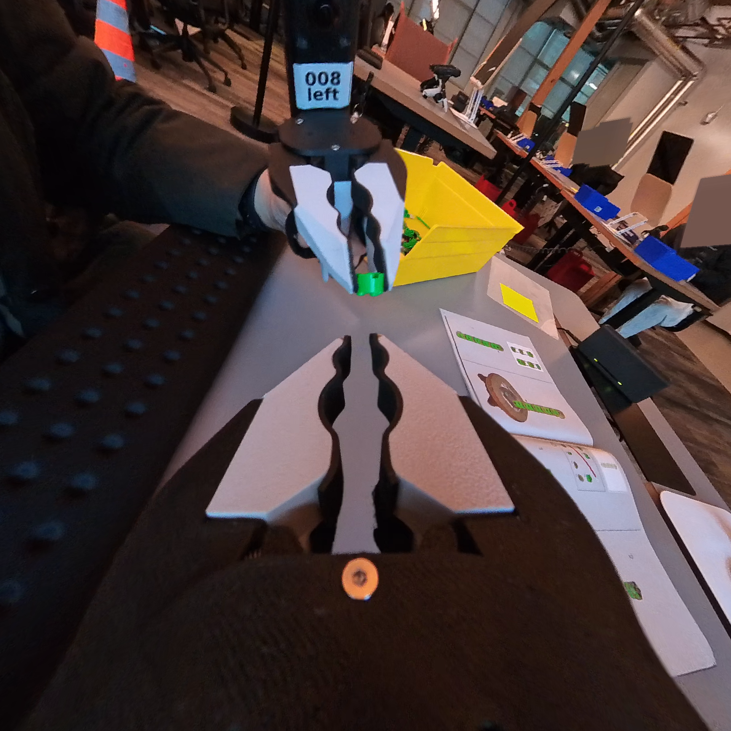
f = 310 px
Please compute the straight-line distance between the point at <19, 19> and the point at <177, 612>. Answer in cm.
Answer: 40.2 cm.
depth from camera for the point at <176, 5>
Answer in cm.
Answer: 229.9 cm.
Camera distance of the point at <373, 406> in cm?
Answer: 27.9 cm.
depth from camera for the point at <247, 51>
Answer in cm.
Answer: 369.9 cm.
